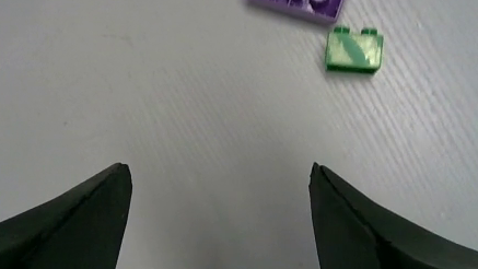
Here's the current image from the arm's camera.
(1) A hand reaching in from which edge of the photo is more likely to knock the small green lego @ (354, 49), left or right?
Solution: right
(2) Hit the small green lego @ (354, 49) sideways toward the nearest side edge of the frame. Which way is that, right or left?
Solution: right
